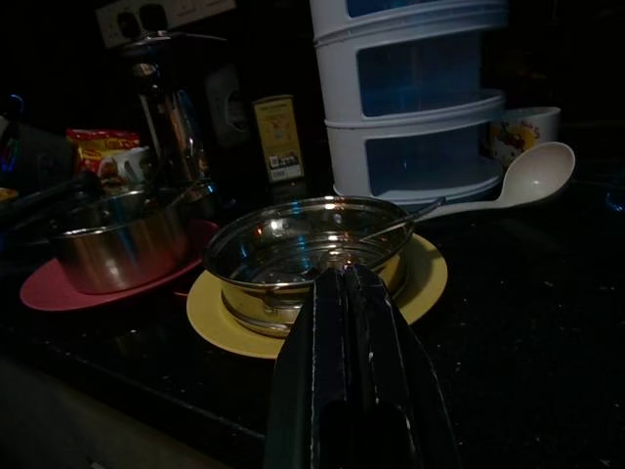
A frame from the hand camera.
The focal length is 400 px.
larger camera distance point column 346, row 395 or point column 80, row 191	point column 80, row 191
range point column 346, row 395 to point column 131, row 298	37 centimeters
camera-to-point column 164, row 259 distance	42 centimeters
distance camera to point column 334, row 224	38 centimeters
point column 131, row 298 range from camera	38 centimeters
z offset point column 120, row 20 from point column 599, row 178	38 centimeters
